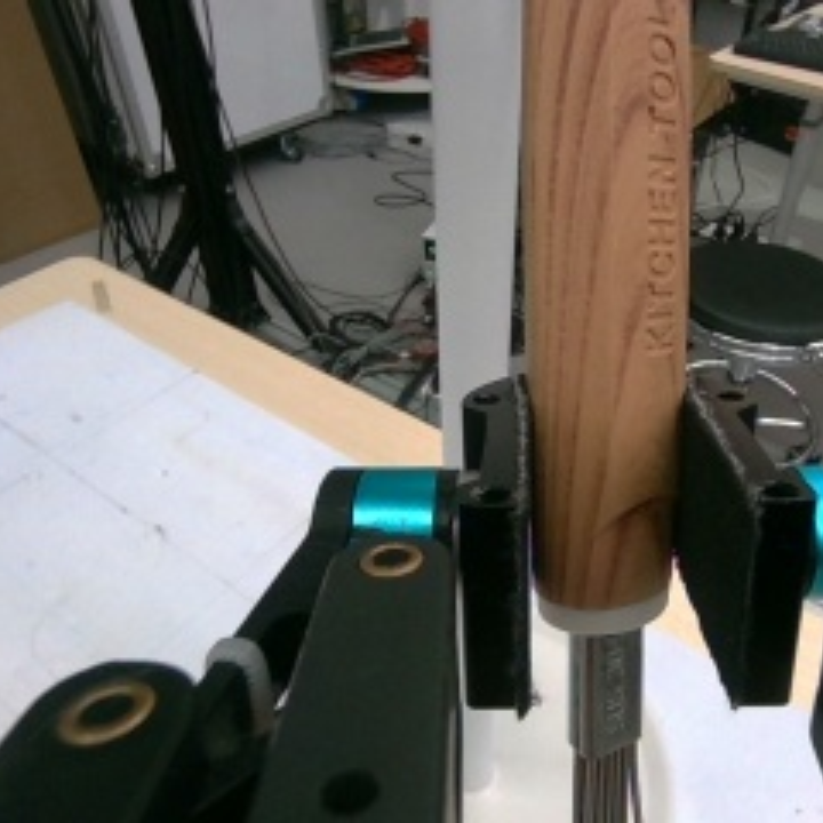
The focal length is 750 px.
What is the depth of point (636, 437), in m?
0.096
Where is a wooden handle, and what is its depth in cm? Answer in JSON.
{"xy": [608, 46], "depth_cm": 8.6}
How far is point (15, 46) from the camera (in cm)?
174.5
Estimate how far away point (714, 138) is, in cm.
276.4
